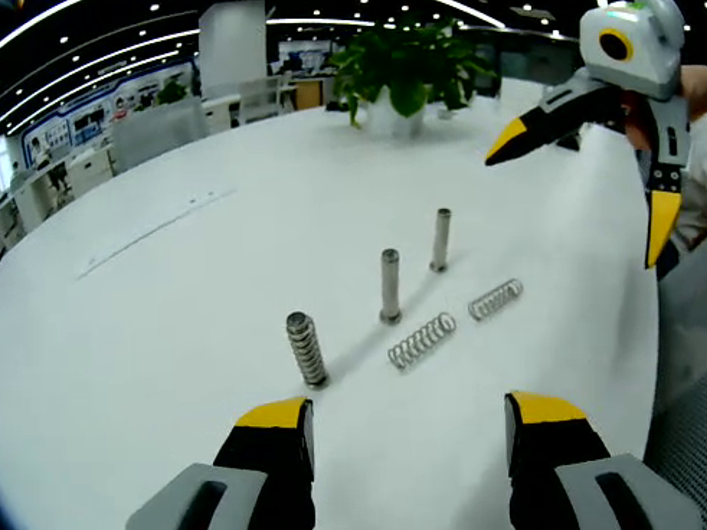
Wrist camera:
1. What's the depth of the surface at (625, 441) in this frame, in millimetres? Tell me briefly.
From the viewpoint of this photo, the surface at (625, 441) is 112 mm away.
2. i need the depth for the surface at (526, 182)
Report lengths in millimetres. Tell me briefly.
The camera sees the surface at (526, 182) at a depth of 432 mm.
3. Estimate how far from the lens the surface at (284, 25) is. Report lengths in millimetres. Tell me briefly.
In camera coordinates, the surface at (284, 25) has a depth of 4600 mm.
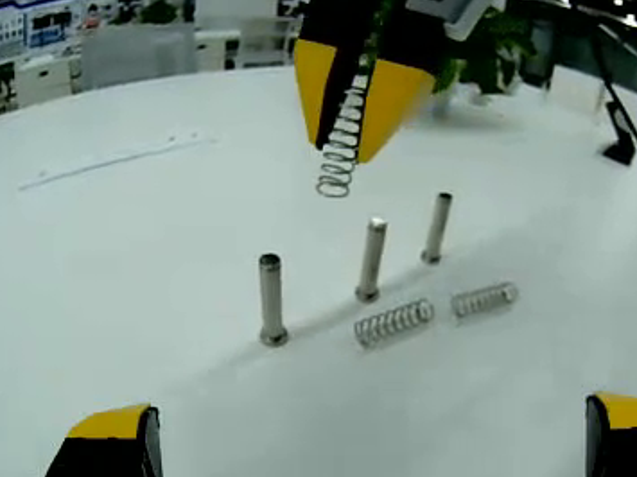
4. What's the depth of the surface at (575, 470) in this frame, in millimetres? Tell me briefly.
From the viewpoint of this photo, the surface at (575, 470) is 142 mm away.
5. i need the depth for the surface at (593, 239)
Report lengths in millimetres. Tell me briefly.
The camera sees the surface at (593, 239) at a depth of 351 mm.
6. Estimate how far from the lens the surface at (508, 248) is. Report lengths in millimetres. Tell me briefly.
In camera coordinates, the surface at (508, 248) has a depth of 328 mm.
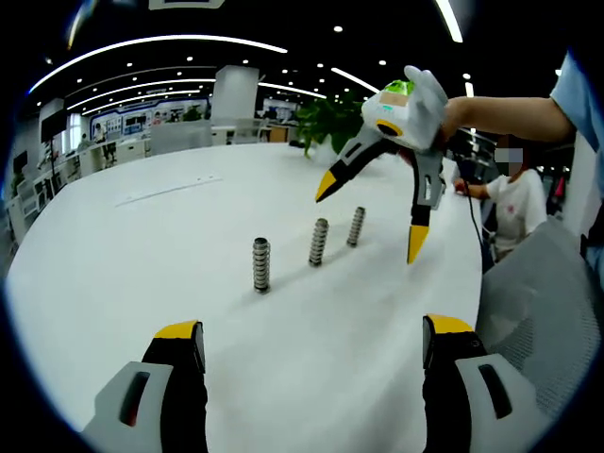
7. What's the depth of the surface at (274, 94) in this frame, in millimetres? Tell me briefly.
From the viewpoint of this photo, the surface at (274, 94) is 5248 mm away.
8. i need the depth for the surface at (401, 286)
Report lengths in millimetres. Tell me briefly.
The camera sees the surface at (401, 286) at a depth of 223 mm.
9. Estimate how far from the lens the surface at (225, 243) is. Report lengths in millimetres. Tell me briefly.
In camera coordinates, the surface at (225, 243) has a depth of 252 mm.
